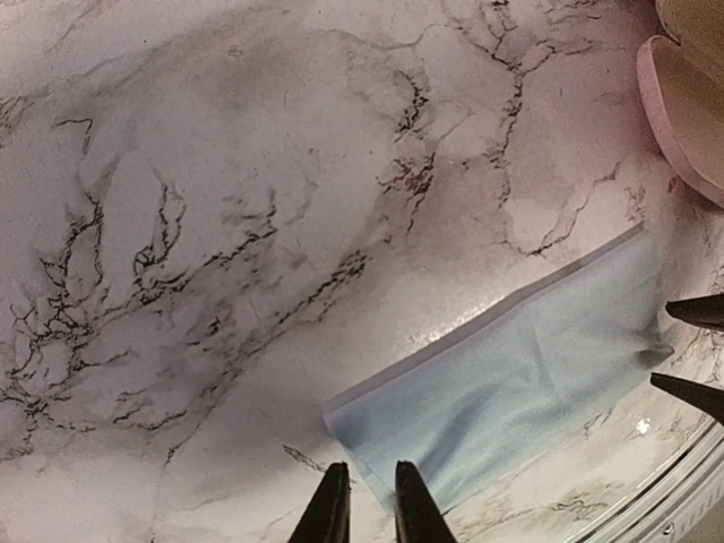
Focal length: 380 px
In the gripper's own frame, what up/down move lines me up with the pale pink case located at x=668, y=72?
You'd move 11.6 cm up.

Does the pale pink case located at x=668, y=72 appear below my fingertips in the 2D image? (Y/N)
N.

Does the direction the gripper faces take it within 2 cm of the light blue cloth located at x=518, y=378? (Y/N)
N

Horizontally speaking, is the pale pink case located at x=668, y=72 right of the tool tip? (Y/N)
Y

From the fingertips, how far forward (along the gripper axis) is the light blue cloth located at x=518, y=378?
I'd say 3.4 cm.

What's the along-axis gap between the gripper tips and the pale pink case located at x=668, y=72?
5.9 cm more.

